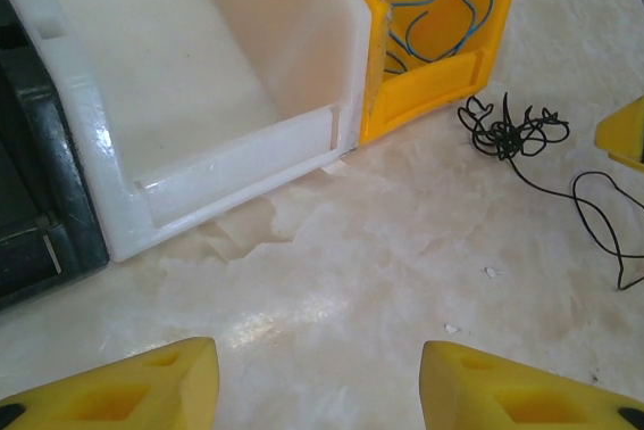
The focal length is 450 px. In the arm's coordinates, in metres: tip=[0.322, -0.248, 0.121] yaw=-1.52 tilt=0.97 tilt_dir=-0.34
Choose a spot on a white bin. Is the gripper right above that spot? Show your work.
White bin: at (203, 46)
Spot straight below the gripper: (191, 375)
Error right in the picture ≈ -0.013 m (measured parallel to the ground, though from here the point appears right of the landing spot)
Error up in the picture ≈ 0.157 m
Picture right, in the arm's axes = (cos(yaw), sin(yaw)) = (cos(-1.52), sin(-1.52)) = (0.051, -0.999)
Picture up, in the arm's axes = (-sin(yaw), cos(yaw)) = (0.999, 0.051)
Move = error right × picture right + error up × picture up = -0.013 × (0.051, -0.999) + 0.157 × (0.999, 0.051) = (0.156, 0.021) m
Target = tip + move = (0.322, -0.248) + (0.156, 0.021) = (0.478, -0.227) m
Distance to move = √(0.156² + 0.021²) = 0.157 m
Lined up (within 0.02 m)? 0.157 ≥ 0.02, so no
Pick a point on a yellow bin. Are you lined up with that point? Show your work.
Yellow bin: at (395, 98)
Spot straight below the gripper: (191, 375)
Error right in the picture ≈ 0.076 m
Error up in the picture ≈ 0.130 m
Picture right, in the arm's axes = (cos(yaw), sin(yaw)) = (cos(-1.52), sin(-1.52)) = (0.051, -0.999)
Picture up, in the arm's axes = (-sin(yaw), cos(yaw)) = (0.999, 0.051)
Move = error right × picture right + error up × picture up = 0.076 × (0.051, -0.999) + 0.130 × (0.999, 0.051) = (0.134, -0.069) m
Target = tip + move = (0.322, -0.248) + (0.134, -0.069) = (0.456, -0.317) m
Distance to move = √(0.134² + (-0.069)²) = 0.151 m
Lined up (within 0.02 m)? 0.151 ≥ 0.02, so no
